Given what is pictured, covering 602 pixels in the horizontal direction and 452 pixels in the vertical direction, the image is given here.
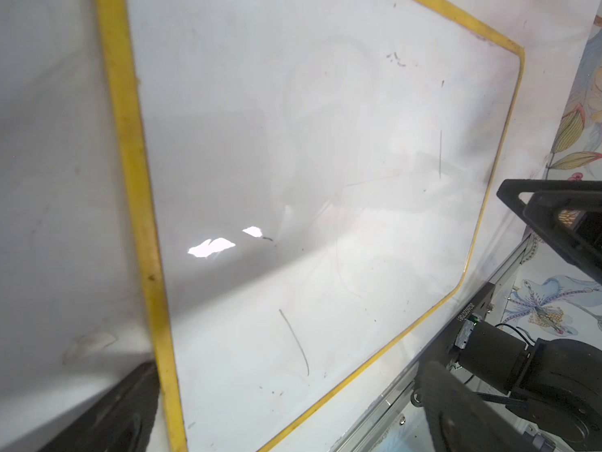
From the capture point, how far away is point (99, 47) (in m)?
0.059

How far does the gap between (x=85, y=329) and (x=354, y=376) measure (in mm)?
183

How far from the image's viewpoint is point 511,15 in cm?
18.9

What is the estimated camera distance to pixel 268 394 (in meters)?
0.142

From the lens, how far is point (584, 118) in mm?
450

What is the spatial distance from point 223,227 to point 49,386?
0.209 ft

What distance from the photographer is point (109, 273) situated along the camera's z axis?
2.96 inches

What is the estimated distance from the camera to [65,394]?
7.8 centimetres

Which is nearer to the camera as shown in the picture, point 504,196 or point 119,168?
point 119,168

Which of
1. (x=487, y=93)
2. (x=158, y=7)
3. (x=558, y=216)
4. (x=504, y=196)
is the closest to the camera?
(x=158, y=7)

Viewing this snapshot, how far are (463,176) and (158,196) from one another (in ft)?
0.727

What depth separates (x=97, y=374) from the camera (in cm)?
8.2

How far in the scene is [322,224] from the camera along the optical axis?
0.128m

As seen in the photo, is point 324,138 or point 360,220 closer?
point 324,138

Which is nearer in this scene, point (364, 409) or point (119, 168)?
point (119, 168)

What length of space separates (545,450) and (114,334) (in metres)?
0.521

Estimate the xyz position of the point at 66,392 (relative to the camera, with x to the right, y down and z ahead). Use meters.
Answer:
(-0.069, 0.046, 0.078)

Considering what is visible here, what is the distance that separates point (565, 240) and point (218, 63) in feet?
0.650

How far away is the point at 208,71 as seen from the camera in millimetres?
75

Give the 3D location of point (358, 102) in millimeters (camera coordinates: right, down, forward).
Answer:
(24, -49, 117)

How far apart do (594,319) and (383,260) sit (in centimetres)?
60.2

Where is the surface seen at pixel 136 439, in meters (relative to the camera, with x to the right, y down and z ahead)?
(-0.050, 0.061, 0.081)

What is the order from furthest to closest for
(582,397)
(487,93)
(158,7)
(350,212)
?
(582,397), (487,93), (350,212), (158,7)
